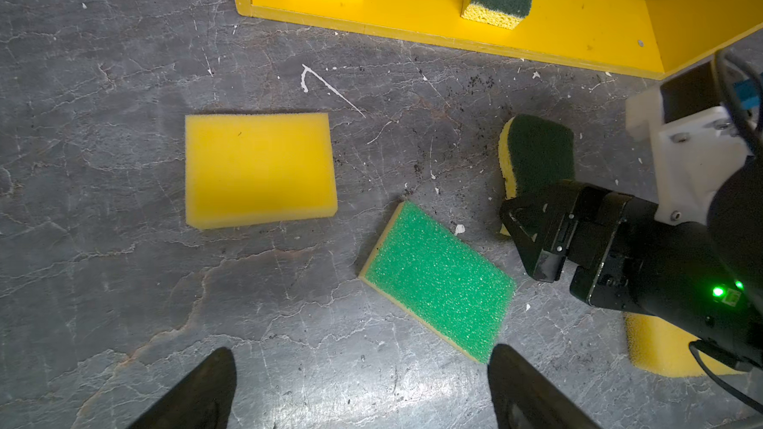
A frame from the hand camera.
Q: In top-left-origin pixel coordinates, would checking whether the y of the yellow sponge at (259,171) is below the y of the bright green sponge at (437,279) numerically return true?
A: Yes
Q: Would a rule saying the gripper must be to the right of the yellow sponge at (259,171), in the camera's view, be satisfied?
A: Yes
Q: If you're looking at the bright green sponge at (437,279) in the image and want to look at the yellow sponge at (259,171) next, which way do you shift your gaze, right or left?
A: Left
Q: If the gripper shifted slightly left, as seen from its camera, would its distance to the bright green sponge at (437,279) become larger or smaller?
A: Larger
